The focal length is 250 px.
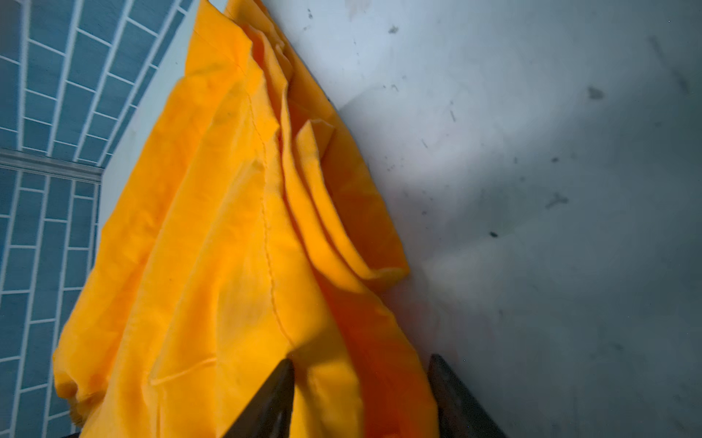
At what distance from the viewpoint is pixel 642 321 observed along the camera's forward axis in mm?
65

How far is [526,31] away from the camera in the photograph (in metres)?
0.089

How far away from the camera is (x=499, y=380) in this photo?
0.273 ft

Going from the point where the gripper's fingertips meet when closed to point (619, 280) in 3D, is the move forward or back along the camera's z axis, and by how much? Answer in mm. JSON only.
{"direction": "back", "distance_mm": 26}

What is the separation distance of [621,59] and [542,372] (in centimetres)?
9.1

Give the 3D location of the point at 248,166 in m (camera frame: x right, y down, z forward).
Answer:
(-0.063, -0.033, 0.144)

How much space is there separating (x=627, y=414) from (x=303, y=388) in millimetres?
92

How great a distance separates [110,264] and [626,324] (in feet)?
1.015

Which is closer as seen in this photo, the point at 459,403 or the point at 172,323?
the point at 459,403

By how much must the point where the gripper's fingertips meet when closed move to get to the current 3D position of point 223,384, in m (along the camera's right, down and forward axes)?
(-0.062, 0.019, 0.022)

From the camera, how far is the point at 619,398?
0.066m

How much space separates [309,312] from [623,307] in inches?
3.61

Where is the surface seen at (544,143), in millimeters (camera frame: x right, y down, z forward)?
(62, -26, 82)

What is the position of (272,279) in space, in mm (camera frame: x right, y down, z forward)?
(-33, 19, 97)

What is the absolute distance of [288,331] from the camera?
8.7cm

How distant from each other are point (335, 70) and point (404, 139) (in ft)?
0.222

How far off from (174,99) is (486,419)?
253mm

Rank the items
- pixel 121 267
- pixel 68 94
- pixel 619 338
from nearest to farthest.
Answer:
pixel 619 338 → pixel 121 267 → pixel 68 94

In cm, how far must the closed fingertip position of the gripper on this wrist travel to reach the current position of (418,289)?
3.8

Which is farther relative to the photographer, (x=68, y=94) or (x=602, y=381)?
(x=68, y=94)

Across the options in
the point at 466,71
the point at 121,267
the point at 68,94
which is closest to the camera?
the point at 466,71

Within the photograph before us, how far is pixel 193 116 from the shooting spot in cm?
18.9

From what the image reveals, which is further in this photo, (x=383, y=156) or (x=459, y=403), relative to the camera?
(x=383, y=156)

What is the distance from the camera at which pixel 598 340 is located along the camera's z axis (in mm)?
70

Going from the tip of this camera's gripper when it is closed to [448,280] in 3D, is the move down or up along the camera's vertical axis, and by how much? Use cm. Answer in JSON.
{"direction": "up", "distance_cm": 3.1}

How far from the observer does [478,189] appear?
0.093 m

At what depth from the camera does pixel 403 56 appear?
0.119 meters
